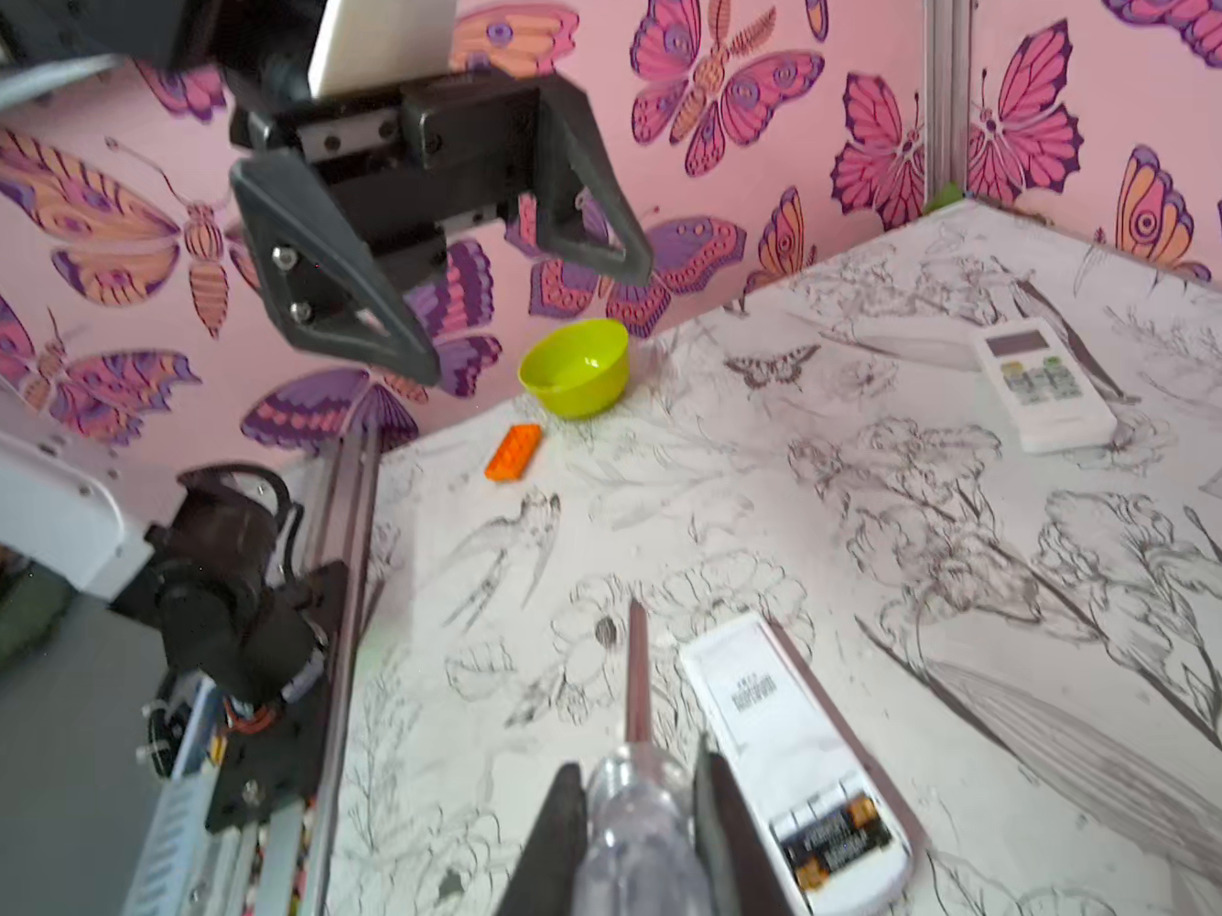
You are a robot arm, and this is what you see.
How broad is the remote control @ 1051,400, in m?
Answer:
0.061
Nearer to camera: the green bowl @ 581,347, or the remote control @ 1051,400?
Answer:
remote control
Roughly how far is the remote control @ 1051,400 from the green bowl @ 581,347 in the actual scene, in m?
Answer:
0.401
